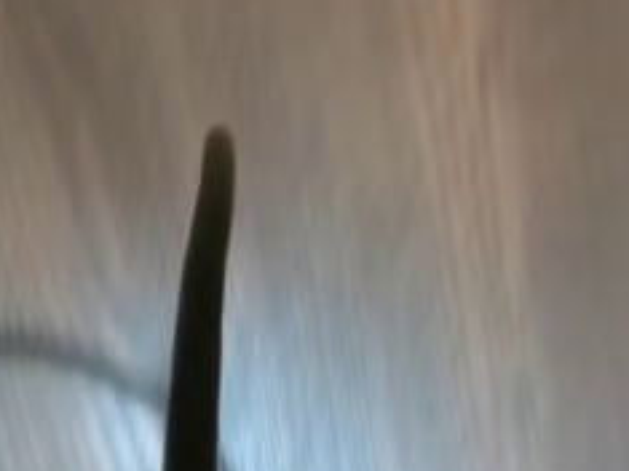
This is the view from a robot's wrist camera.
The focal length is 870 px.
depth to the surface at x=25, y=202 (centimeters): 33.0
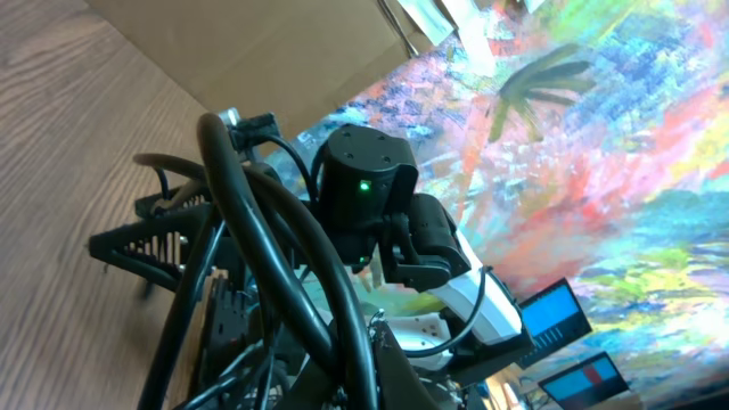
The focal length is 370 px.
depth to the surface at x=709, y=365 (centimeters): 205.1
